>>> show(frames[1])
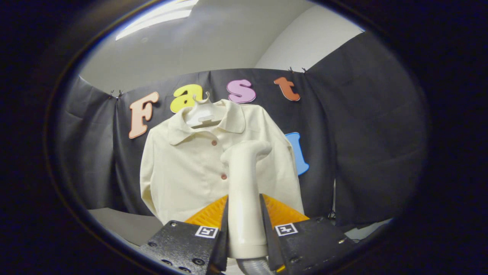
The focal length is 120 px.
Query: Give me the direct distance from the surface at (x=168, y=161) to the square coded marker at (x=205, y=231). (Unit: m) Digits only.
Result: 0.277
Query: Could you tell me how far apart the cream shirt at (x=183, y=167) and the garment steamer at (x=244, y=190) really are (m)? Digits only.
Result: 0.224
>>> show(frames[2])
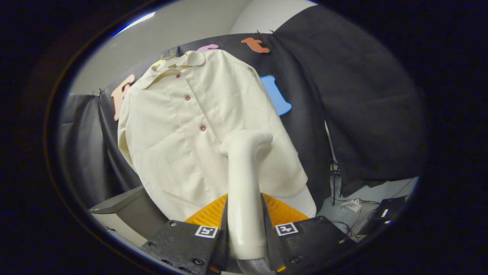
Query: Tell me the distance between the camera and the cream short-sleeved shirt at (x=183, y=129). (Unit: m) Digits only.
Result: 0.267
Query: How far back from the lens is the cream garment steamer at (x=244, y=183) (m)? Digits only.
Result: 0.124
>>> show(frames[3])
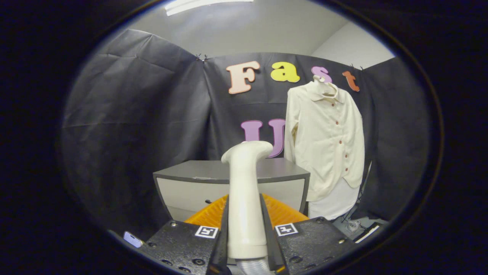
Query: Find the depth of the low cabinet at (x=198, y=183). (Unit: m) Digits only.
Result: 0.330
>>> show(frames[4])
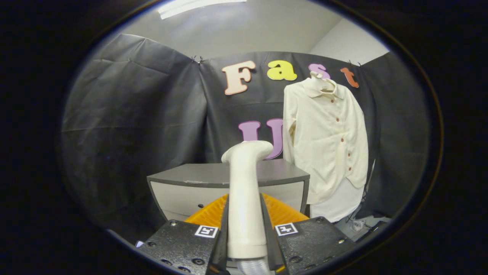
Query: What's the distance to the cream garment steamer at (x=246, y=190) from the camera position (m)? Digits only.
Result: 0.117
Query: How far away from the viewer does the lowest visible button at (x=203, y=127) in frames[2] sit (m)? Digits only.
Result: 0.277
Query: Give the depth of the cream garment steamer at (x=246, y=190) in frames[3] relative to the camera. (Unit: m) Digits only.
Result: 0.118
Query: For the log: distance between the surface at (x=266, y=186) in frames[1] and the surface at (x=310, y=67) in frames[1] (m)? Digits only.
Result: 1.422
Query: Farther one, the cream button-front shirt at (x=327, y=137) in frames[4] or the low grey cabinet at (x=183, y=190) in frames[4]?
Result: cream button-front shirt
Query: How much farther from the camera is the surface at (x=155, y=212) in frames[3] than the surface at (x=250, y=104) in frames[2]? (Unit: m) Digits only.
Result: 0.115
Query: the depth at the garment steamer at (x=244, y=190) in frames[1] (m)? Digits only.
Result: 0.116
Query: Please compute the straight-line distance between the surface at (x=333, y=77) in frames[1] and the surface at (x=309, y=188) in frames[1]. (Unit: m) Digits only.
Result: 1.033
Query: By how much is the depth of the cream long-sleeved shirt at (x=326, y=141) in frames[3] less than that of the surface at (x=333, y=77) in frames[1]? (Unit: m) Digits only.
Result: 0.260
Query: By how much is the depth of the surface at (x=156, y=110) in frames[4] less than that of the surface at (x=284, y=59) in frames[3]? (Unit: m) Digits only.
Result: 0.326
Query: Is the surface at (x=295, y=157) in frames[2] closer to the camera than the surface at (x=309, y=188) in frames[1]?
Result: Yes
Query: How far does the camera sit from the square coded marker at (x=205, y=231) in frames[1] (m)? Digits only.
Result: 0.059
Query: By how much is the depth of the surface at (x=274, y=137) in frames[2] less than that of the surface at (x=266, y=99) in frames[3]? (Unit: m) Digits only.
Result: 0.545
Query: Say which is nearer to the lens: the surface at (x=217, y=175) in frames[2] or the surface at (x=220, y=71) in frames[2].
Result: surface at (x=217, y=175) in frames[2]
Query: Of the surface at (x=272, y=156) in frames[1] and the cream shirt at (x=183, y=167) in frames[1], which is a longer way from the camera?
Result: surface at (x=272, y=156) in frames[1]
